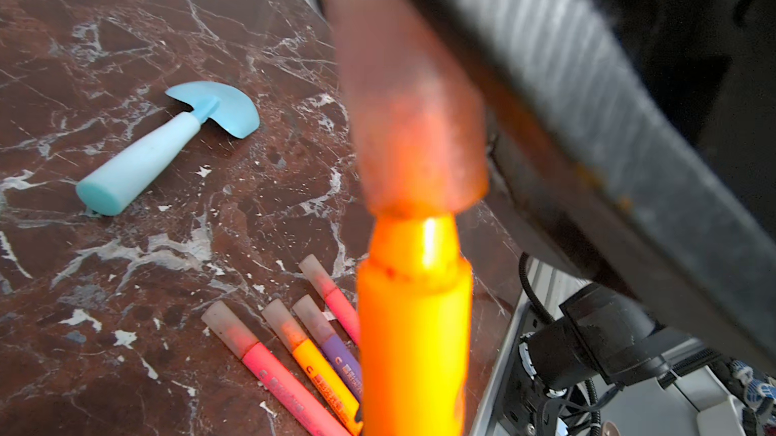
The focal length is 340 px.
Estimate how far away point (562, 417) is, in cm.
37.5
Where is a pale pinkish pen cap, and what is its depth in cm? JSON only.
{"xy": [220, 319], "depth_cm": 21.9}
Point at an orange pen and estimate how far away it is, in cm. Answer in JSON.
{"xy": [309, 357], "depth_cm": 23.8}
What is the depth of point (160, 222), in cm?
24.3
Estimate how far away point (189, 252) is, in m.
0.243
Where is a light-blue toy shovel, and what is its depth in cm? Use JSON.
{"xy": [116, 182], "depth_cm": 21.7}
